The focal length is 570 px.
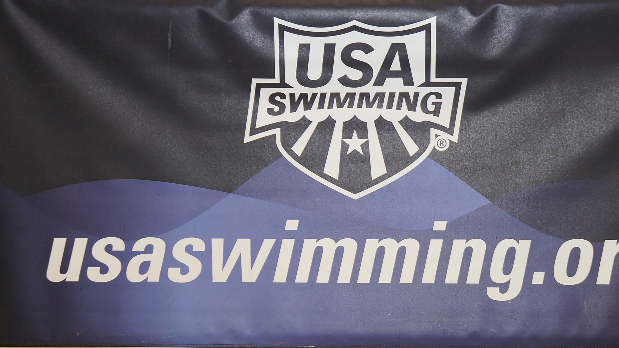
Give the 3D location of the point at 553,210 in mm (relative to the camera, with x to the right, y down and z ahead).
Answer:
(948, 142, 2169)

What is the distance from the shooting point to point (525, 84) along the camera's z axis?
210 cm

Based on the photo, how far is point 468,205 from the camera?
220cm

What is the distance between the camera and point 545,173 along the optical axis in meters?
2.15

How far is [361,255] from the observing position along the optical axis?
228cm

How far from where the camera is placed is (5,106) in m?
2.25

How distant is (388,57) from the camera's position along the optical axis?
2.13 metres

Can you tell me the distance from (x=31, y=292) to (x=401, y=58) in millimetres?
1758

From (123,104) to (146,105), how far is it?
86 mm

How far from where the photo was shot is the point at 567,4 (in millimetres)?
2029

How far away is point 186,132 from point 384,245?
89 centimetres

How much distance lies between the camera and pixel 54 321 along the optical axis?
95.3 inches

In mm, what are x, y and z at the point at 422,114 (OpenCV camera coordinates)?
(431, -228, 2159)

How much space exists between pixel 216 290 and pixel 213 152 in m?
0.57

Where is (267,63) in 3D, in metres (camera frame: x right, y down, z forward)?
(-0.16, -0.41, 2.17)

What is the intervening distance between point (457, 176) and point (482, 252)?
0.32m

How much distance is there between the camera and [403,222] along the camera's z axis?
224 centimetres

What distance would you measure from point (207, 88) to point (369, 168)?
688 mm
